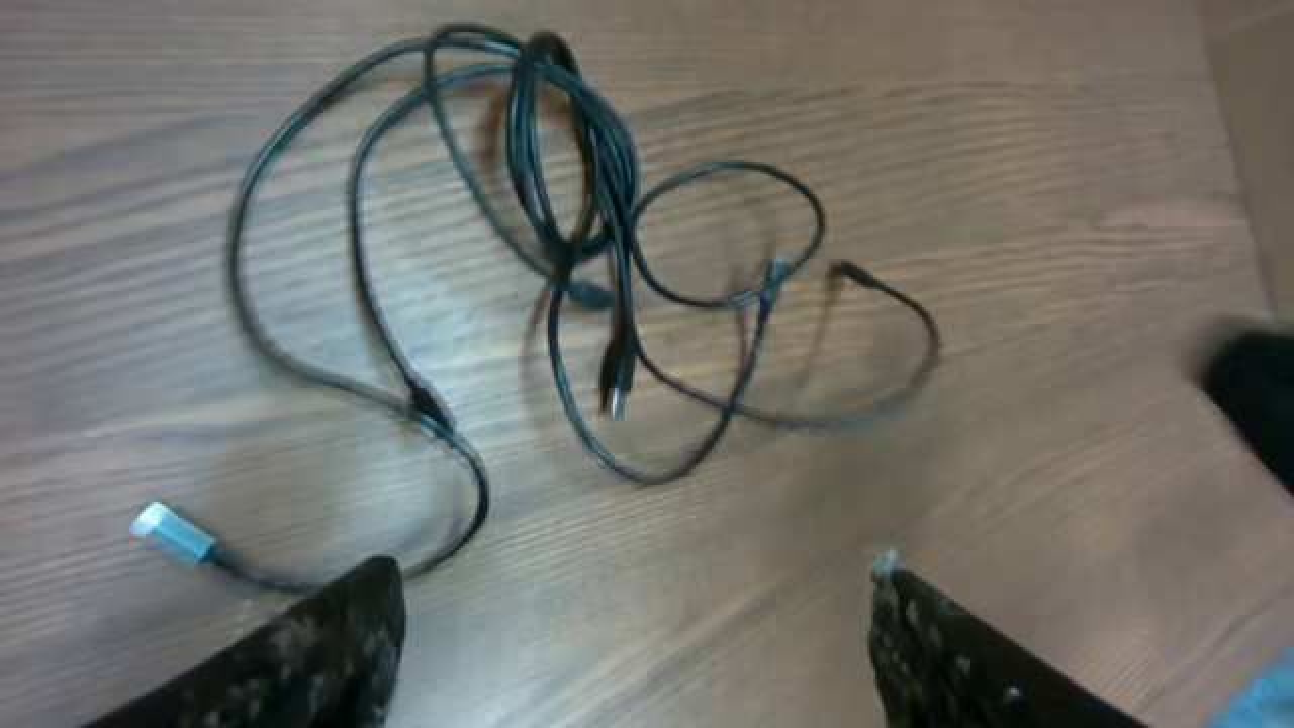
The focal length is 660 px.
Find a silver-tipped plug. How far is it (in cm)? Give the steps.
Pixel: (164, 528)
Endpoints: (140, 514), (206, 557)
Size in pixels = sqrt((206 - 140)^2 + (557 - 514)^2) = 79 px
Actual size ≈ 2.9 cm
Depth = focal length * actual size / size in pixels = 660 * 2.9 / 79 = 24.2 cm
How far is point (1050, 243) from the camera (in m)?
0.514
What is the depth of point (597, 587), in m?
0.328
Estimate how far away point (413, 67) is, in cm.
31.5
